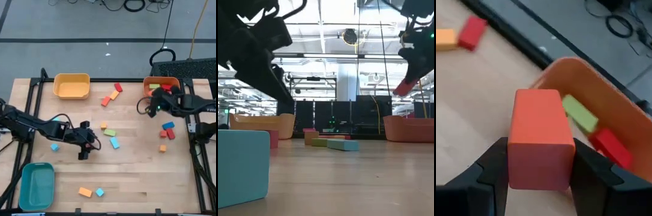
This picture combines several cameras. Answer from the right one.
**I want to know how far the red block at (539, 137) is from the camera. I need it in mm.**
About 89 mm.

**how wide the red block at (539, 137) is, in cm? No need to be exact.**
Somewhere near 3 cm.

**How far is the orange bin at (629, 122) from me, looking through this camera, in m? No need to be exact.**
Its depth is about 0.30 m.

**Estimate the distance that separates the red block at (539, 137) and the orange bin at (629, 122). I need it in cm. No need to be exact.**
My estimate is 26 cm.

